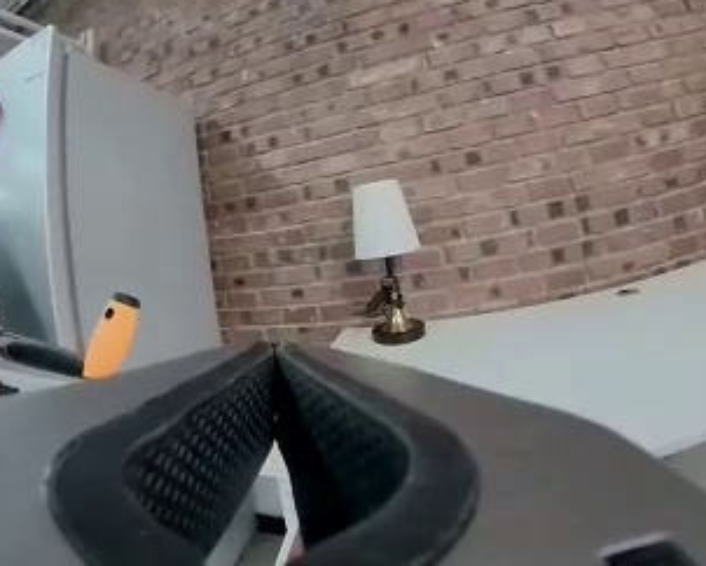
Which is nearest the camera out of the spot at pixel (36, 216) and the orange handle at (111, 335)? orange handle at (111, 335)
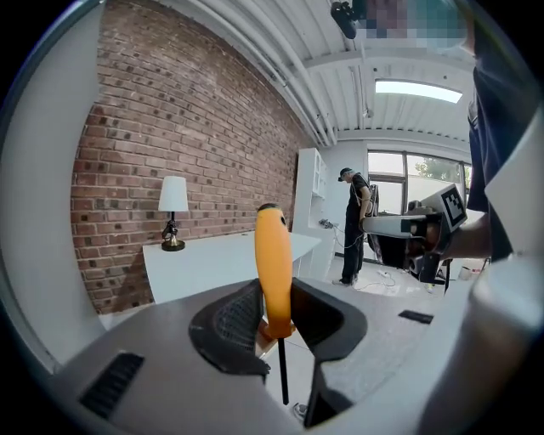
Which is nearest the camera out of the orange handle at (272, 264) and the spot at pixel (227, 234)? orange handle at (272, 264)
